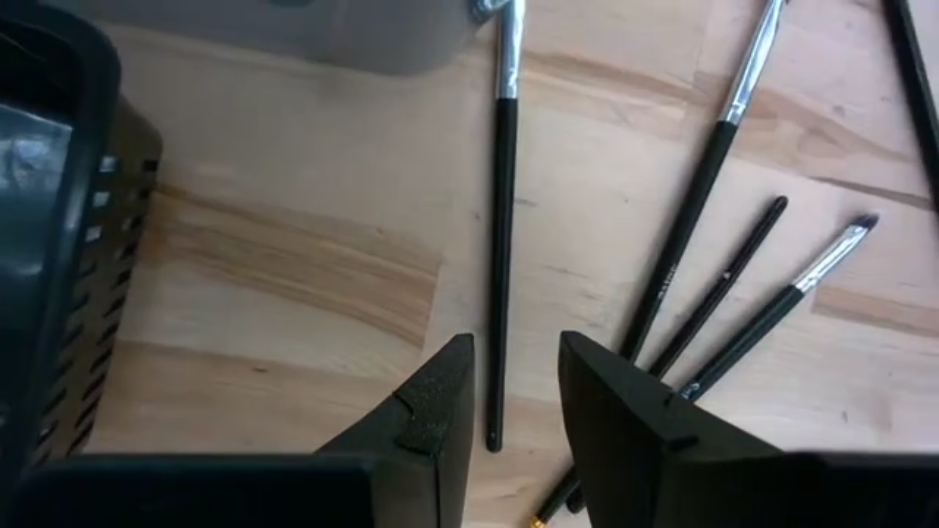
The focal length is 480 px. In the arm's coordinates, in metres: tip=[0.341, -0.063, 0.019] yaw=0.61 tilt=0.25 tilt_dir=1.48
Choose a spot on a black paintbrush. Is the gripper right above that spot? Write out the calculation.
Black paintbrush: at (502, 236)
Going straight down, the gripper lands at: (490, 315)
Error right in the image ≈ 0.004 m
Error up in the image ≈ 0.023 m
Image right, in the arm's axes = (cos(yaw), sin(yaw)) = (cos(0.61), sin(0.61)) = (0.820, 0.573)
Image up, in the arm's axes = (-sin(yaw), cos(yaw)) = (-0.573, 0.820)
Move = error right × image right + error up × image up = 0.004 × (0.820, 0.573) + 0.023 × (-0.573, 0.820) = (-0.010, 0.021) m
Target = tip + move = (0.341, -0.063) + (-0.010, 0.021) = (0.331, -0.042) m
Length of the move = √((-0.010)² + 0.021²) = 0.023 m
Lined up (within 0.02 m)? 0.023 ≥ 0.02, so no
